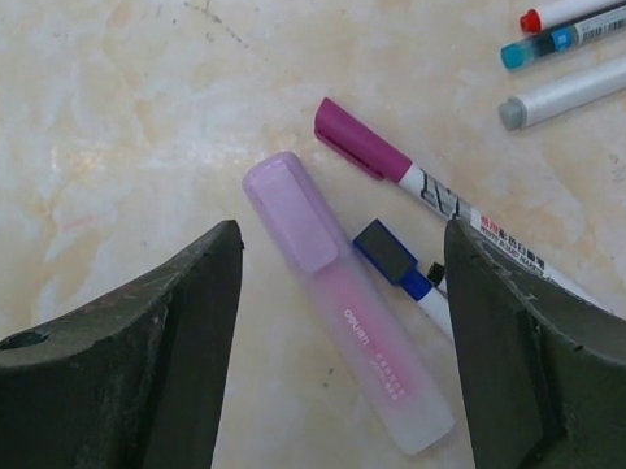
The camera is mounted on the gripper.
**My fingers vs the pink highlighter at (x=365, y=316): how far apart, left to right?**
Right 0.7 cm

**How far in front of the end effector tip, along its axis, is the blue-capped pen at (x=396, y=256)?
[A] 7.4 cm
[B] 2.6 cm
[C] 12.6 cm
[D] 4.4 cm**
B

**so is the blue-capped pen at (x=396, y=256) left of the tool tip or what
[A] Yes
[B] No**
B

**Is the magenta cap at (x=363, y=139) less than 5 cm away from the gripper tips or not?
[A] No
[B] Yes**
A

